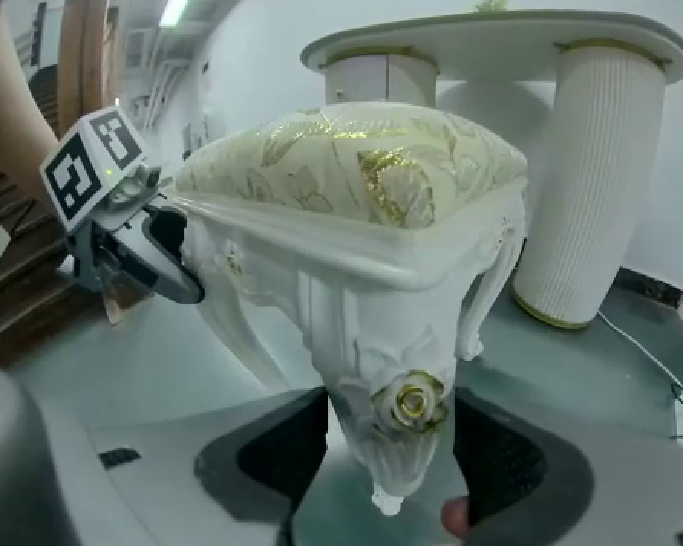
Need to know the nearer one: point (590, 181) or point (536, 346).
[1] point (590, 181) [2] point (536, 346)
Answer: [1] point (590, 181)
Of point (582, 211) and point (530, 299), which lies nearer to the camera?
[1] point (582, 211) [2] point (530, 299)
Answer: [1] point (582, 211)
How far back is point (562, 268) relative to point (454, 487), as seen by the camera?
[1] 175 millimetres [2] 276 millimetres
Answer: [1] 175 millimetres
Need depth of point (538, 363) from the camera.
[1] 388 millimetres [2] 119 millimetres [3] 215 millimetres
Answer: [1] 388 millimetres
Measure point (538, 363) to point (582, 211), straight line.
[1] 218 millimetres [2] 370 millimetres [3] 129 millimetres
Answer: [2] 370 millimetres
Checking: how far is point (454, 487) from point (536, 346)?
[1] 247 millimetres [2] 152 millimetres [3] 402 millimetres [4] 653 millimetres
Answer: [3] 402 millimetres
